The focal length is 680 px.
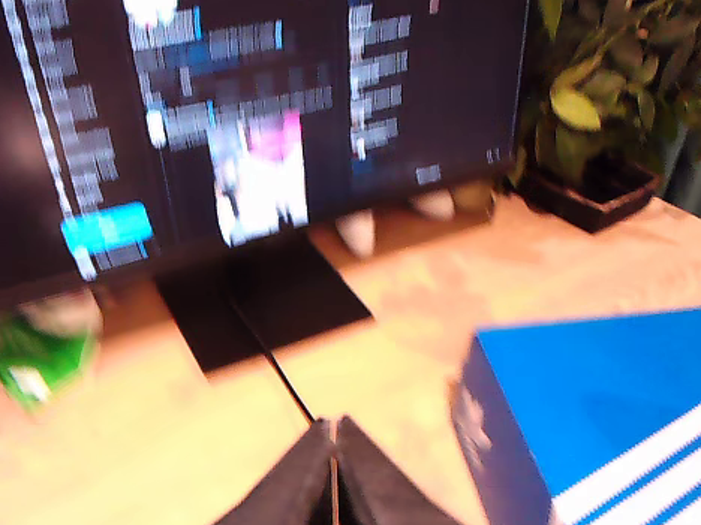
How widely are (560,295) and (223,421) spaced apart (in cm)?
38.4

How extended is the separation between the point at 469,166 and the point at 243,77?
26.7 centimetres

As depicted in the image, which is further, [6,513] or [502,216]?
[502,216]

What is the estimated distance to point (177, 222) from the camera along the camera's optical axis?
55.1cm

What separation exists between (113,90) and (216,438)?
28.8cm

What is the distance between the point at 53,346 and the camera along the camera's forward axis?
614mm

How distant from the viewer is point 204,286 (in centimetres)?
71.0

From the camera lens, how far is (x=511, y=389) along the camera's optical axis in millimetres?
473

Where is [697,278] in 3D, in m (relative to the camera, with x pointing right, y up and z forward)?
(0.381, -0.019, 0.771)

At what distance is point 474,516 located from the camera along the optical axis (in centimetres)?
51.7

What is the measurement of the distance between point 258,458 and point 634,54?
0.542 metres

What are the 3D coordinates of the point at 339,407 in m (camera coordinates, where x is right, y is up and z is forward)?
(-0.010, -0.129, 0.595)

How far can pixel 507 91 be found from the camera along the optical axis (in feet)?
2.191

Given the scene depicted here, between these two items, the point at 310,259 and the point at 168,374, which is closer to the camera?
the point at 168,374

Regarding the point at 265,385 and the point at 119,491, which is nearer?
the point at 119,491

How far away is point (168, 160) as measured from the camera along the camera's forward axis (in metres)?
0.522

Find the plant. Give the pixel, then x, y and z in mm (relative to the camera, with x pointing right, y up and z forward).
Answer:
(613, 57), at (266, 208, 718)

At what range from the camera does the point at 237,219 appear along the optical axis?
1.902 feet

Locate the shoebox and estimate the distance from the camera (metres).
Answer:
(623, 433), 0.446 metres
